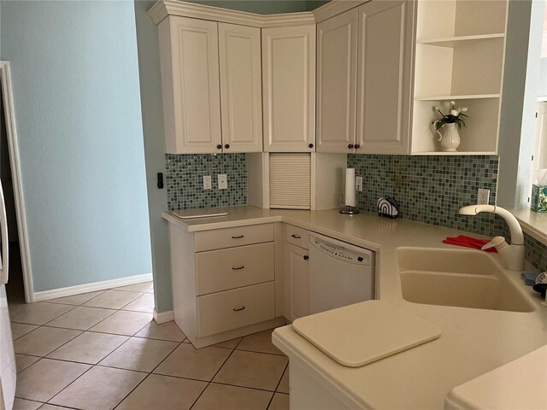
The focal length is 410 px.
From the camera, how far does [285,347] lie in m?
1.07

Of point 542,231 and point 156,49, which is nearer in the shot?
point 542,231

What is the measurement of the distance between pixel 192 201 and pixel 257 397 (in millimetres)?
1563

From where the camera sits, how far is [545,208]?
200cm

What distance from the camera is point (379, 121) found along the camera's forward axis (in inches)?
98.2

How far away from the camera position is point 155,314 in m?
3.26

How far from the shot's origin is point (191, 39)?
278 cm

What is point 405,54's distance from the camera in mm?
2275

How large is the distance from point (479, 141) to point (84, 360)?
2.80m

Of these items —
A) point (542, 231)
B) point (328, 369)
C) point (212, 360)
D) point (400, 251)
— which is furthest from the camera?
point (212, 360)

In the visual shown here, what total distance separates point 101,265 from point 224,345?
1.79 meters

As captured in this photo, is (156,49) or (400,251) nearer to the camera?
(400,251)

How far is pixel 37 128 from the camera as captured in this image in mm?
3549

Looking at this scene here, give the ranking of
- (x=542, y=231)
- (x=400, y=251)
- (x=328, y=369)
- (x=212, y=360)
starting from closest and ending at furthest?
(x=328, y=369), (x=542, y=231), (x=400, y=251), (x=212, y=360)

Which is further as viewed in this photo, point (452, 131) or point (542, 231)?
point (452, 131)

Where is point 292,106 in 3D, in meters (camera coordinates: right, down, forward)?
(0.14, -0.73, 3.04)

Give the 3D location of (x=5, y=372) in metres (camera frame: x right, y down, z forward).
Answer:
(-1.31, 0.82, 2.00)

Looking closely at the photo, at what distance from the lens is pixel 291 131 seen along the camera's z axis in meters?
3.07

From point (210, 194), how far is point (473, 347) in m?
2.53

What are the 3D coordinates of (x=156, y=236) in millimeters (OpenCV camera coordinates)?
(-902, 241, 3168)

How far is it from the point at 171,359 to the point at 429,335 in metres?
2.09

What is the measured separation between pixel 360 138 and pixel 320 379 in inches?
77.8

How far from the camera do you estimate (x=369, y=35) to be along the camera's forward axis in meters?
2.49
